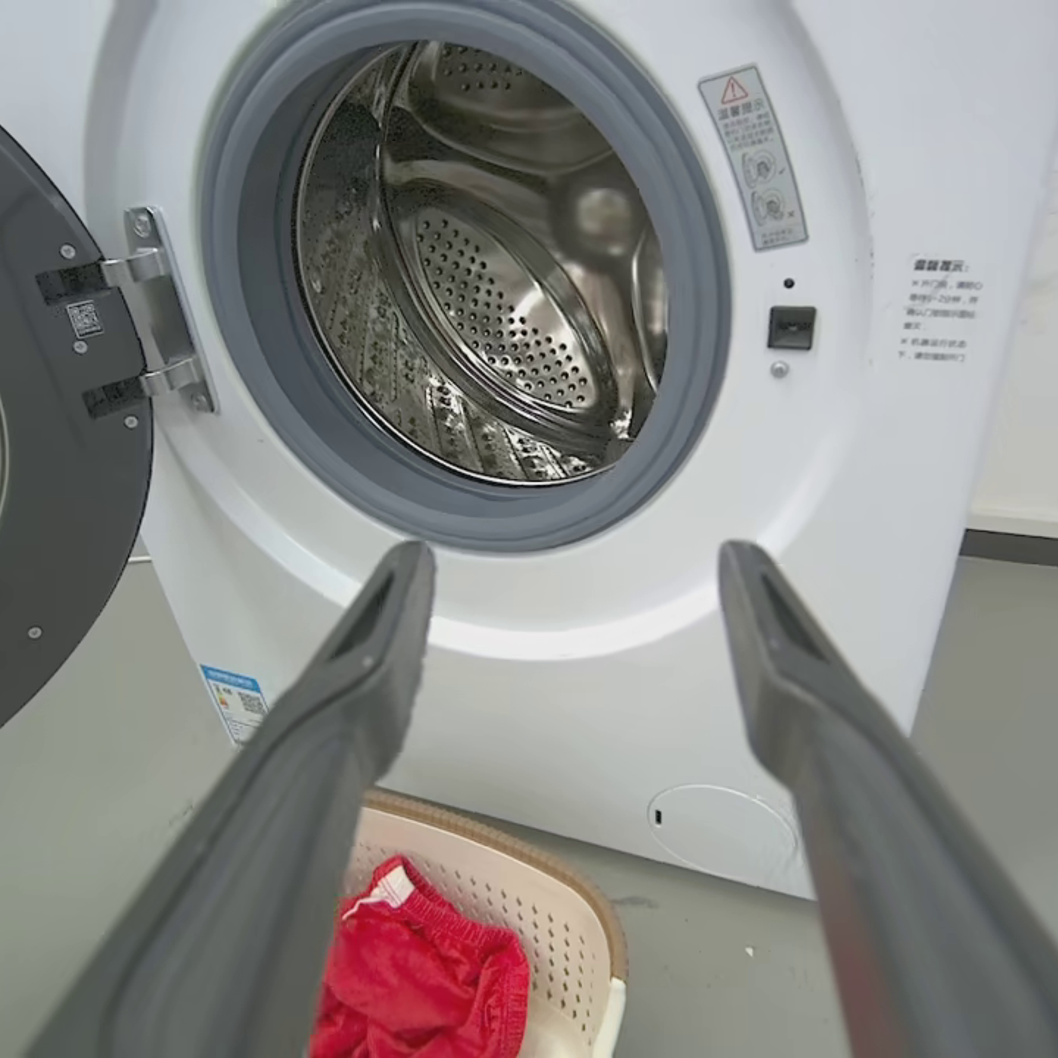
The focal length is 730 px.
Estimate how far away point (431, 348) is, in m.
0.843
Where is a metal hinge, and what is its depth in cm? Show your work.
Location: (149, 318)
Edge pixels: (126, 212), (178, 391)
Size in pixels = √((178 − 126)² + (391 − 212)²) = 186 px
Physical size ≈ 11.9 cm
Depth = focal length × physical size / size in pixels = 730 × 11.9 / 186 = 46.7 cm
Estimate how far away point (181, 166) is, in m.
0.447
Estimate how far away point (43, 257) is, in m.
0.422
